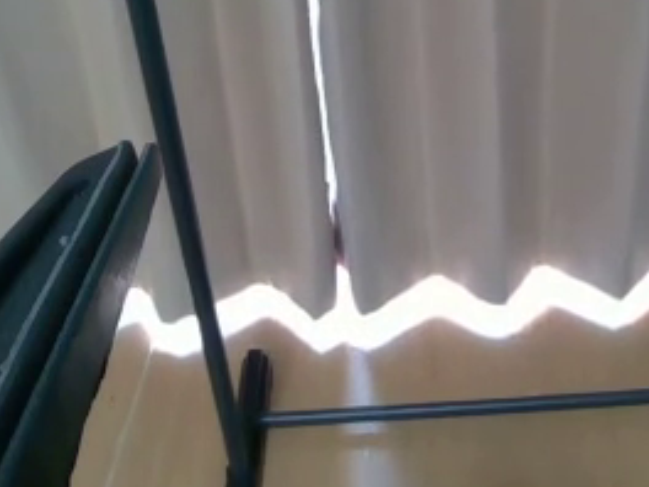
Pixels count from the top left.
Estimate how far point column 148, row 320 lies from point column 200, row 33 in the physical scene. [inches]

18.0 inches

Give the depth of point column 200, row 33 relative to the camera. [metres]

0.959 metres

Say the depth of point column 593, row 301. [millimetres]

1134 millimetres

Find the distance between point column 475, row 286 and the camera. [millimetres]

1145 millimetres

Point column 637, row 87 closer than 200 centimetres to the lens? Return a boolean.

true

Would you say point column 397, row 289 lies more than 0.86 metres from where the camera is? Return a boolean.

true

